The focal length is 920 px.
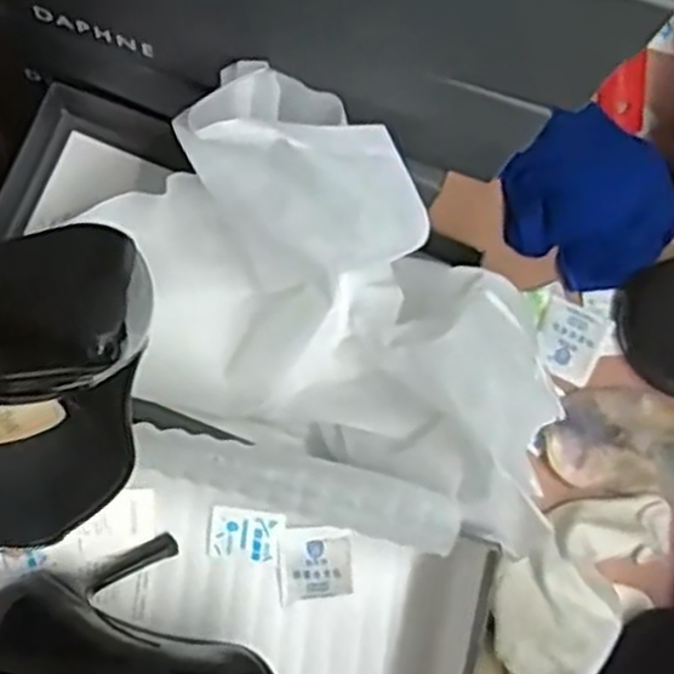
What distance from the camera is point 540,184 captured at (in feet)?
2.043

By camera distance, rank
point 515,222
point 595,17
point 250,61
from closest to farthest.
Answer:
point 595,17 → point 250,61 → point 515,222

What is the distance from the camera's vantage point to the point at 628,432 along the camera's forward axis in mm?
608

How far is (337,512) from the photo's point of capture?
1.654 ft

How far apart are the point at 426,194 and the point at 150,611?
305 mm

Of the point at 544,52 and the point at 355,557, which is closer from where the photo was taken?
the point at 544,52

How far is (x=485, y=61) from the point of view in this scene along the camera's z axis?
42.3 centimetres

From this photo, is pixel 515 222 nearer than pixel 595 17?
No

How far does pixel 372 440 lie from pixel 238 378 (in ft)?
0.307

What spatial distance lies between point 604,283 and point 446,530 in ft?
0.749

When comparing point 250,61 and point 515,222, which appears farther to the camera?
point 515,222

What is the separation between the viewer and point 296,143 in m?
0.466

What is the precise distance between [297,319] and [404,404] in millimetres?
92

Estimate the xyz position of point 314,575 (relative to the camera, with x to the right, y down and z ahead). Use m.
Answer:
(-0.016, 0.146, 0.565)

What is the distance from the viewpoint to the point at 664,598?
1.943ft

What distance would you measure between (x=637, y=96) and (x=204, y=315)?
0.352 meters

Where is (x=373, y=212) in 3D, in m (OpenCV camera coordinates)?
(0.018, -0.065, 0.488)

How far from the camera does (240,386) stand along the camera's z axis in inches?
22.56

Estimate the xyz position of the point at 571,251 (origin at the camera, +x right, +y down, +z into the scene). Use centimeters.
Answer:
(15.4, -5.7, 63.2)

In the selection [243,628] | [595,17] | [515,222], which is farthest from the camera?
[515,222]

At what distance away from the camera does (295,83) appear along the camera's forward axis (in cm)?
50.1

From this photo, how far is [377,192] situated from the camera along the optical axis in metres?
0.492

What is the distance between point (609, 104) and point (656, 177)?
74mm
